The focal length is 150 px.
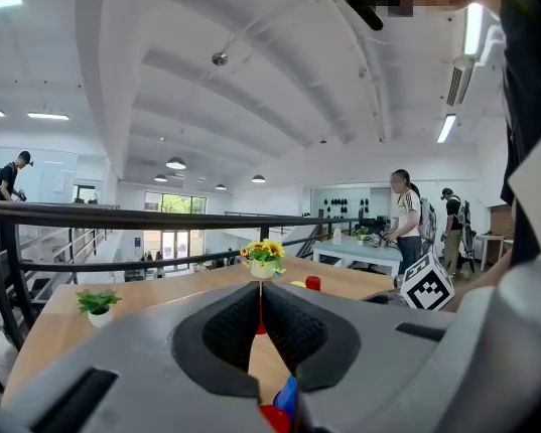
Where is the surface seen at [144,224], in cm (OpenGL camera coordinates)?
(-53.1, -3.8, -52.5)

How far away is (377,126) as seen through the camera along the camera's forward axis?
3152 mm

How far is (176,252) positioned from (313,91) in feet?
23.735

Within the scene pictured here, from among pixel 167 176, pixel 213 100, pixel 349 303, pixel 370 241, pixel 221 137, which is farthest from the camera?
pixel 167 176

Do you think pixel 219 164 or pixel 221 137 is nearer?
pixel 221 137

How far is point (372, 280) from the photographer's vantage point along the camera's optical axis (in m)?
0.627

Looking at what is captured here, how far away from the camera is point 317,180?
207.70 inches

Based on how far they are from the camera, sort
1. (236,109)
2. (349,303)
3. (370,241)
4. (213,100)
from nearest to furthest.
1. (349,303)
2. (370,241)
3. (213,100)
4. (236,109)

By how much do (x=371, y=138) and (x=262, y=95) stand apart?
143.98 inches

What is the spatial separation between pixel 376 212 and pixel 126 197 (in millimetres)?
9573

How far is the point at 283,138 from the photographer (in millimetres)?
4957

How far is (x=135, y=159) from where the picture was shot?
14.944 feet

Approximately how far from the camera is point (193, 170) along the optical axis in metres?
5.773

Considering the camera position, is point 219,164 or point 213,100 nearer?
point 213,100

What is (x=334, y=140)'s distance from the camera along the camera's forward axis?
4.799 m

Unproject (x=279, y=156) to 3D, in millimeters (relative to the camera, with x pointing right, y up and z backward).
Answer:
(403, 2502, -6080)

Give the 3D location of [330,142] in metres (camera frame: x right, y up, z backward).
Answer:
(2.173, 2.589, -4.893)

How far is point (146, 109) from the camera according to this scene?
8.370 ft

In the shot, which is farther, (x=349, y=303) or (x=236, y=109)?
(x=236, y=109)

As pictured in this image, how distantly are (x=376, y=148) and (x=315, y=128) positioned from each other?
2.034m

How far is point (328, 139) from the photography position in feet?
16.128

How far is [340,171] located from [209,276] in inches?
207.31

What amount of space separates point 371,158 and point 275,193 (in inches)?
145.07
